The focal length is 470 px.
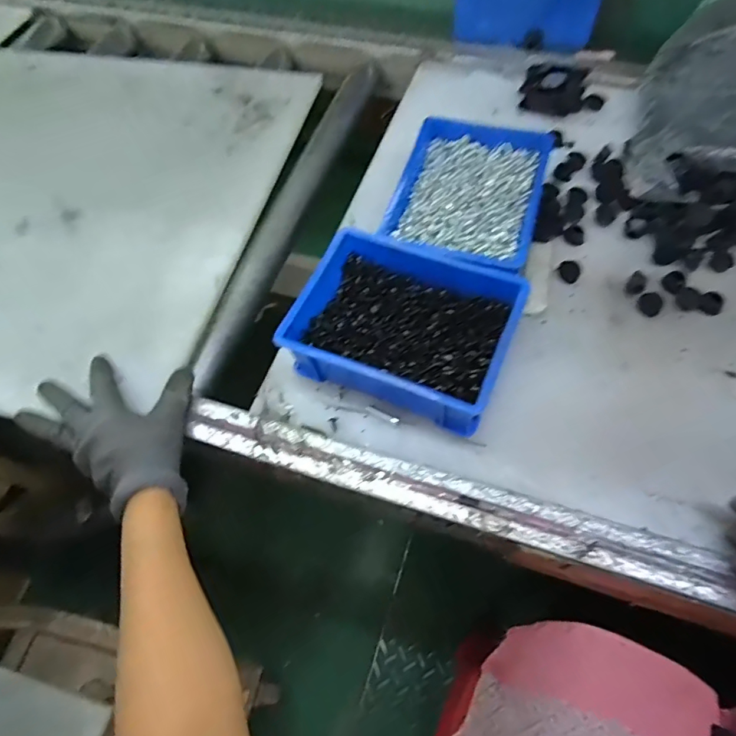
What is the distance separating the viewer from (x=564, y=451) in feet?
1.375

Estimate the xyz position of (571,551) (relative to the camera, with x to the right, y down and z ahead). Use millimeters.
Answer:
(167, 150, 371)

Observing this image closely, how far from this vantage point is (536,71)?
62.6cm

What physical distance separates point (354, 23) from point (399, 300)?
0.542 m

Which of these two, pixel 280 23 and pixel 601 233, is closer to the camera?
pixel 601 233

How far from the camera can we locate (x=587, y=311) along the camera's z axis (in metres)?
0.482

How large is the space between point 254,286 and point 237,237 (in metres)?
0.059

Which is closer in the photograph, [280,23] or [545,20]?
[545,20]

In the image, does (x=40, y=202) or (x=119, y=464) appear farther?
(x=40, y=202)

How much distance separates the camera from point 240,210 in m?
0.593

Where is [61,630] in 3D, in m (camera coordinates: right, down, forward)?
(-0.629, 0.541, 0.981)

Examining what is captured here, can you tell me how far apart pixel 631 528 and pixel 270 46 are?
0.828 m

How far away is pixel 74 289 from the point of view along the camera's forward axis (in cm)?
56.0

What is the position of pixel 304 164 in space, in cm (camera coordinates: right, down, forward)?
(-8.2, -26.8, 64.1)

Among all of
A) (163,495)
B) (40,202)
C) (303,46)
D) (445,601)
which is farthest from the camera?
(445,601)

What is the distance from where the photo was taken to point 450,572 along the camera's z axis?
1052 millimetres

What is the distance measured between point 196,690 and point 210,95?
720mm

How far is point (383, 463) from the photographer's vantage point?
1.391ft

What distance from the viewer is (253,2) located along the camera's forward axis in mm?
800

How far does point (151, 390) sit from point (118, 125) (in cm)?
43.8

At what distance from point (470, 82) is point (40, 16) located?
0.764 meters

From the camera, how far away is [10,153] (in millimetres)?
674

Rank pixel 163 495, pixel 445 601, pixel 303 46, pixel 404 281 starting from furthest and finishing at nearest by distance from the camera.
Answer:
pixel 445 601
pixel 303 46
pixel 404 281
pixel 163 495
